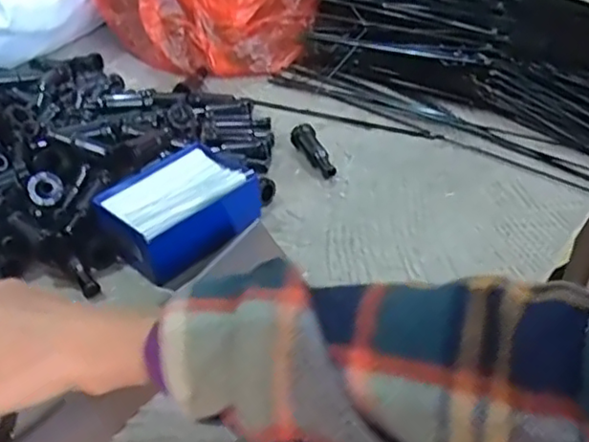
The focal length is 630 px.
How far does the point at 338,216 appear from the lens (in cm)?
53.3

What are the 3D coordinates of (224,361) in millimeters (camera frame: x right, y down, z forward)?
(-33, 65, 292)

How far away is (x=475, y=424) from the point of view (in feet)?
0.896

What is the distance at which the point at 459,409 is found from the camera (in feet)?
0.898

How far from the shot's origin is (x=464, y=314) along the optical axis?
0.928 feet

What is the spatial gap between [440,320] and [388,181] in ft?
0.970

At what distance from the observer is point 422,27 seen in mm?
737

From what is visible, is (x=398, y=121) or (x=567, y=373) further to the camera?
(x=398, y=121)

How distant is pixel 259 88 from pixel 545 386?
1.787 feet

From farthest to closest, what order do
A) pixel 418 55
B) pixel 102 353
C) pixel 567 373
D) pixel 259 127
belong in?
pixel 418 55
pixel 259 127
pixel 102 353
pixel 567 373

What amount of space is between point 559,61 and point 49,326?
23.39 inches

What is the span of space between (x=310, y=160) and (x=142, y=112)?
173mm

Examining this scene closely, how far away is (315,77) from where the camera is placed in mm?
727

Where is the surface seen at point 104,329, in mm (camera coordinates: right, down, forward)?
(-95, 55, 317)

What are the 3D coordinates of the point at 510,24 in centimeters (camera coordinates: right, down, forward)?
(24.1, -22.0, 70.4)

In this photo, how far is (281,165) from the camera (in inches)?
23.38

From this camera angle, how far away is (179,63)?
0.754 m

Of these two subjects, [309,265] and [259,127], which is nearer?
[309,265]

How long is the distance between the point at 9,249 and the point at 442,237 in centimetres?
33.4

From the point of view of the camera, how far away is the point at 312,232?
51.9 cm

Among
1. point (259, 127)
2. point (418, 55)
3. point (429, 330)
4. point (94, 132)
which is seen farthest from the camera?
point (418, 55)

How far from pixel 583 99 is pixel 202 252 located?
0.411 metres

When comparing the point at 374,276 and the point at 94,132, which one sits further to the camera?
the point at 94,132
